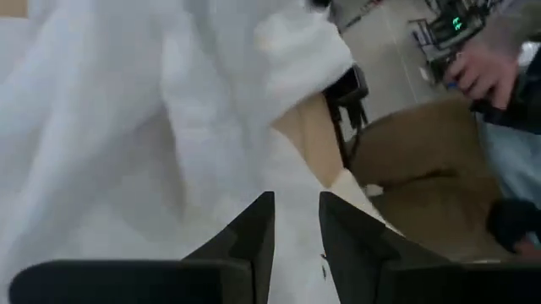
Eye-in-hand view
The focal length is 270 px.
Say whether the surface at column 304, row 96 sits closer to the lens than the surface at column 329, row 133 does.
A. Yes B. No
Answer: A. Yes
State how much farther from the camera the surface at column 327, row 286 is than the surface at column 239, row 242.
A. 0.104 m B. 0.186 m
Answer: B. 0.186 m
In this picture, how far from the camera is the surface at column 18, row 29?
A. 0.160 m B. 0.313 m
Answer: A. 0.160 m
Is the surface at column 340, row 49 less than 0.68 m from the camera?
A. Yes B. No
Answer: A. Yes
